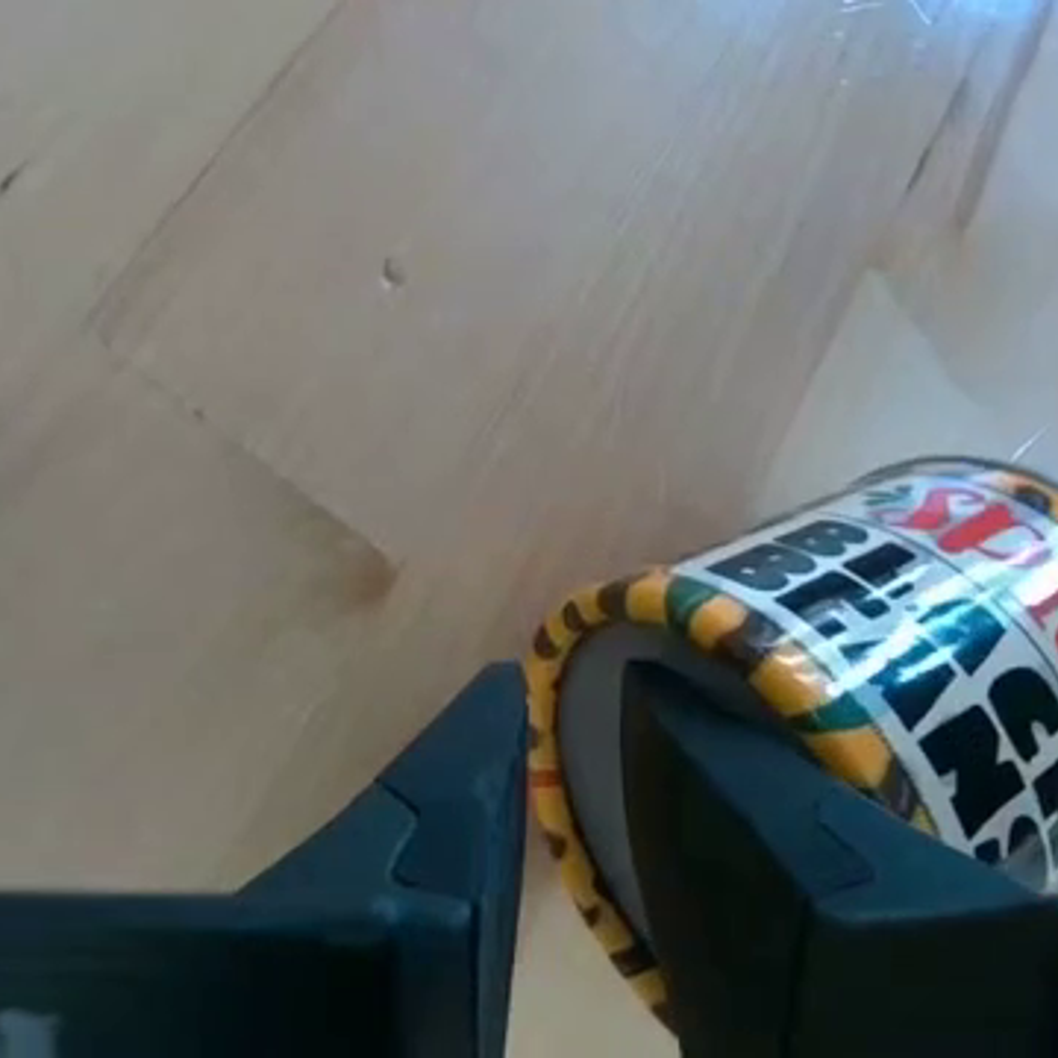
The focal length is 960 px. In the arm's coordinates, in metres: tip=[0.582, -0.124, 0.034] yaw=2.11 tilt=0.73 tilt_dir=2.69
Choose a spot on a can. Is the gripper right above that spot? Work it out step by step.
Can: pixel (553, 706)
Going straight down, the gripper lands at: (563, 704)
Offset right in the picture ~ 0.003 m
Offset up in the picture ~ -0.001 m
Picture right, in the arm's axes = (cos(yaw), sin(yaw)) = (cos(2.11), sin(2.11)) = (-0.513, 0.858)
Picture up, in the arm's axes = (-sin(yaw), cos(yaw)) = (-0.858, -0.513)
Move = offset right * picture right + offset up * picture up = 0.003 * (-0.513, 0.858) + (-0.001) * (-0.858, -0.513) = (-0.001, 0.003) m
Target = tip + move = (0.582, -0.124) + (-0.001, 0.003) = (0.581, -0.121) m
Distance to move = sqrt((-0.001)**2 + 0.003**2) = 0.003 m
Lined up (within 0.02 m)? 0.003 < 0.02, so yes
